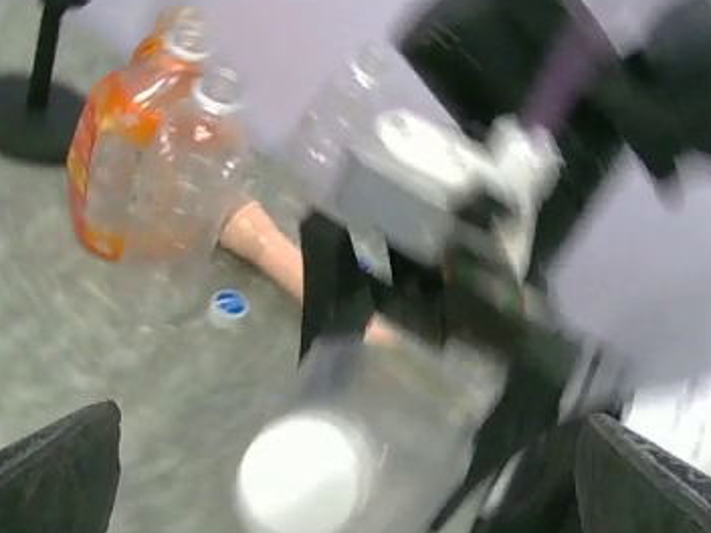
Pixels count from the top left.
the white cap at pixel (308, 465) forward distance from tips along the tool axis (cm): 4
